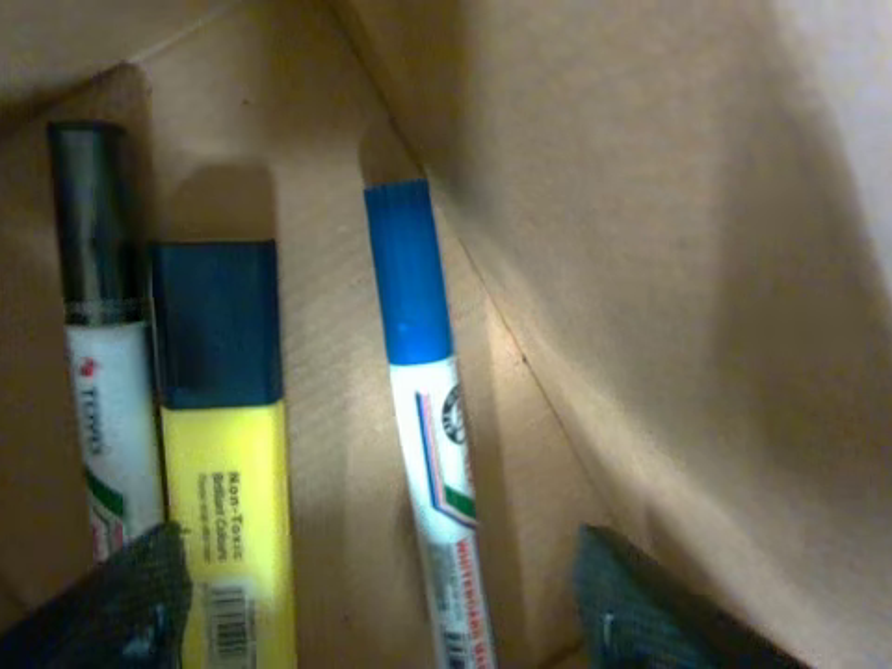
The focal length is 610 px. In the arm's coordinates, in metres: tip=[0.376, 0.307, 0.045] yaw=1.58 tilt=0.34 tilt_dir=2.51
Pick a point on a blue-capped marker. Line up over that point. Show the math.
Blue-capped marker: at (424, 383)
Spot straight below the gripper: (342, 448)
Gap right in the picture ≈ 0.016 m
Gap up in the picture ≈ 0.019 m
Picture right, in the arm's axes = (cos(yaw), sin(yaw)) = (cos(1.58), sin(1.58)) = (-0.009, 1.000)
Picture up, in the arm's axes = (-sin(yaw), cos(yaw)) = (-1.000, -0.009)
Move = gap right * picture right + gap up * picture up = 0.016 * (-0.009, 1.000) + 0.019 * (-1.000, -0.009) = (-0.019, 0.016) m
Goal = tip + move = (0.376, 0.307) + (-0.019, 0.016) = (0.357, 0.323) m
Distance to move = sqrt((-0.019)^2 + 0.016^2) = 0.025 m
Already lined up (within 0.02 m)? 0.025 >= 0.02, so no
